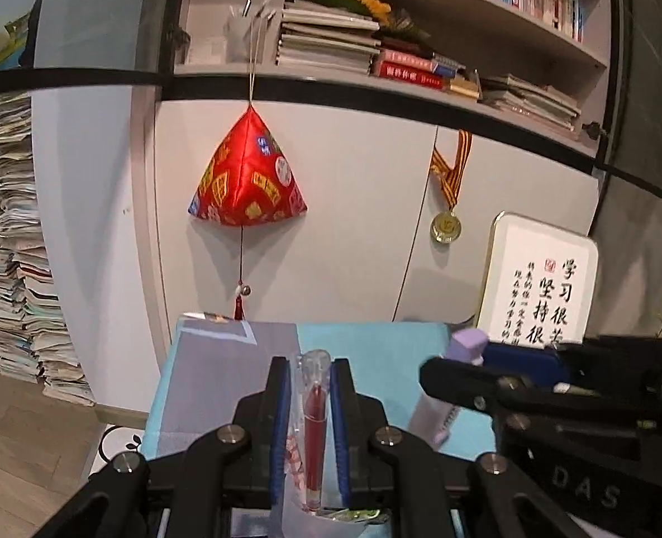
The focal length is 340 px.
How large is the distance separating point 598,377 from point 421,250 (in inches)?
24.09

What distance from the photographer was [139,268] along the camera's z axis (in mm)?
575

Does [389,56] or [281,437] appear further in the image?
[389,56]

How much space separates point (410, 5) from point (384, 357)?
798 millimetres

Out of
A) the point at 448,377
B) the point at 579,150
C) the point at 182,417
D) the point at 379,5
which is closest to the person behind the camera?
the point at 448,377

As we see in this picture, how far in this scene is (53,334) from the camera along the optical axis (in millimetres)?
706

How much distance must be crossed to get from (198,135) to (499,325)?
566mm

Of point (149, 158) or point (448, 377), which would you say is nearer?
point (448, 377)

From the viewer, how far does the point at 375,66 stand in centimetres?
56.7

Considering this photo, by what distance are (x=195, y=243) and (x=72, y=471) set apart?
2.331 feet

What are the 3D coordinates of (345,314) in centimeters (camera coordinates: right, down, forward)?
(3.3, 10.2, 75.9)

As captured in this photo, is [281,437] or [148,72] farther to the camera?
[148,72]

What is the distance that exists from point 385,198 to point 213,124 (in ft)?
1.137

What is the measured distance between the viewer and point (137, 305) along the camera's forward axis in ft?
2.004

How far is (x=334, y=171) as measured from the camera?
1.989 feet

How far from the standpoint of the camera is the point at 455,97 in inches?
22.94

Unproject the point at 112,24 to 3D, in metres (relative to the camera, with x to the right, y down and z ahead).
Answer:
(-0.345, -0.403, 0.363)

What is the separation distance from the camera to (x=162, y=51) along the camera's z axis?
1.503 feet

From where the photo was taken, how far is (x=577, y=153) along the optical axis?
671mm

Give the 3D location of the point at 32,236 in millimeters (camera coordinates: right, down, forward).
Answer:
(-702, -86, 580)

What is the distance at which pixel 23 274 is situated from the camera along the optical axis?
0.630 meters

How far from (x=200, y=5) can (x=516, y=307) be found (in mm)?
764

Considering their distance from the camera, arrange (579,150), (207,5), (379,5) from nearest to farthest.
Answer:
(207,5), (379,5), (579,150)
